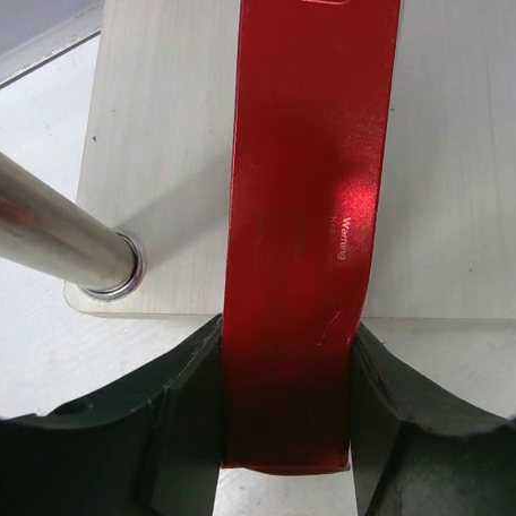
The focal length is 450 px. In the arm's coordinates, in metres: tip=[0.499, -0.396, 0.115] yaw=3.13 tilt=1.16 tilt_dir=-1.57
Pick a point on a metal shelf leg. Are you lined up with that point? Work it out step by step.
Metal shelf leg: pixel (23, 221)
Where the gripper would land if lowered vertically: (288, 327)
Gap right in the image ≈ -0.069 m
Gap up in the image ≈ 0.022 m
Image right, in the arm's axes = (cos(yaw), sin(yaw)) = (cos(3.13), sin(3.13)) = (-1.000, 0.012)
Image up, in the arm's axes = (-sin(yaw), cos(yaw)) = (-0.012, -1.000)
Move = gap right × image right + gap up × image up = -0.069 × (-1.000, 0.012) + 0.022 × (-0.012, -1.000) = (0.069, -0.023) m
Target = tip + move = (0.499, -0.396) + (0.069, -0.023) = (0.568, -0.419) m
Distance to move = √(0.069² + (-0.023)²) = 0.073 m
Lined up (within 0.02 m)? 0.073 ≥ 0.02, so no
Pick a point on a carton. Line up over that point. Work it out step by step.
Carton: pixel (311, 226)
Where the gripper would land if lowered vertically: (288, 327)
Gap right in the image ≈ 0.009 m
Gap up in the image ≈ 0.020 m
Image right, in the arm's axes = (cos(yaw), sin(yaw)) = (cos(3.13), sin(3.13)) = (-1.000, 0.012)
Image up, in the arm's axes = (-sin(yaw), cos(yaw)) = (-0.012, -1.000)
Move = gap right × image right + gap up × image up = 0.009 × (-1.000, 0.012) + 0.020 × (-0.012, -1.000) = (-0.009, -0.020) m
Target = tip + move = (0.499, -0.396) + (-0.009, -0.020) = (0.490, -0.416) m
Distance to move = √((-0.009)² + (-0.020)²) = 0.022 m
Already lined up (within 0.02 m)? 0.022 ≥ 0.02, so no
